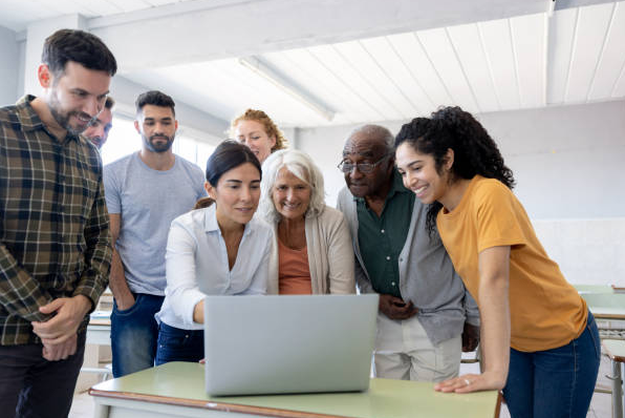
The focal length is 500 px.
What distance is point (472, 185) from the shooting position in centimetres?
141

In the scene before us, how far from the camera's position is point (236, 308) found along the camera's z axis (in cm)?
99

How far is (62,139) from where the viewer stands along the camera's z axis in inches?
55.0

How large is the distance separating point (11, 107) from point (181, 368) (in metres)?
0.84

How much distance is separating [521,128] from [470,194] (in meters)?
5.67

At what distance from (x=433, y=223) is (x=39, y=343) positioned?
1.23 m

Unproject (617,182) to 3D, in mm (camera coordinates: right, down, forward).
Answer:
(3726, -327, 6070)

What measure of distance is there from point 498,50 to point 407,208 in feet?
10.7

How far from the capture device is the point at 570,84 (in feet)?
17.8

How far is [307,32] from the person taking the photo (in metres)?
3.21

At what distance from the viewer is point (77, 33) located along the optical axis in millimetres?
1352

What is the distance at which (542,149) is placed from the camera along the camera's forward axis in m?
6.39

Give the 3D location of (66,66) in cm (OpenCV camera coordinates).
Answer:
(-66, -38, 132)

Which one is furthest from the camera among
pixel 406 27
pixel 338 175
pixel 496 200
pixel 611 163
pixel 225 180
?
pixel 338 175

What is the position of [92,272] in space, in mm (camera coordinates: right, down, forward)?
(-654, 189, 1475)

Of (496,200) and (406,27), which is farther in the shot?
(406,27)

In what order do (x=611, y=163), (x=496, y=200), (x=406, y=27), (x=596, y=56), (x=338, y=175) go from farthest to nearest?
(x=338, y=175)
(x=611, y=163)
(x=596, y=56)
(x=406, y=27)
(x=496, y=200)

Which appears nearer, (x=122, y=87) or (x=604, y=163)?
(x=122, y=87)

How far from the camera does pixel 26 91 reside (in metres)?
3.71

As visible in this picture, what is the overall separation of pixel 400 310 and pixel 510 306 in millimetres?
427

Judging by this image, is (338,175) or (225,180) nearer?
(225,180)

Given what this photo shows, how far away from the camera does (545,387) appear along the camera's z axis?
4.64 ft

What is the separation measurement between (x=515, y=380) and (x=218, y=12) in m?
2.97
